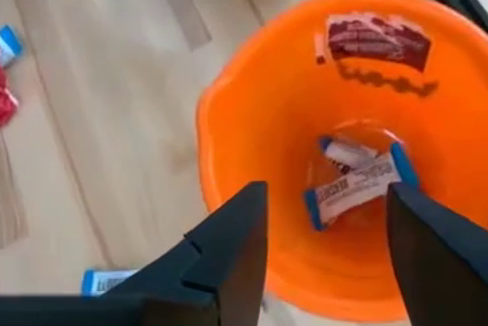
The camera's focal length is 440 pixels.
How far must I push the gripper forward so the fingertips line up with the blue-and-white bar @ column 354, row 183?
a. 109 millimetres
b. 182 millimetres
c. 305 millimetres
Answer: b.
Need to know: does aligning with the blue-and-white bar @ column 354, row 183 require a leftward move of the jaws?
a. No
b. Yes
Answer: a.
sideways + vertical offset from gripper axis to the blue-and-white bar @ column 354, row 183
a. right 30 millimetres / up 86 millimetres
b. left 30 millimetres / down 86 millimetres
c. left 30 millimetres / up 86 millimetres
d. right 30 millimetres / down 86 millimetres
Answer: d.
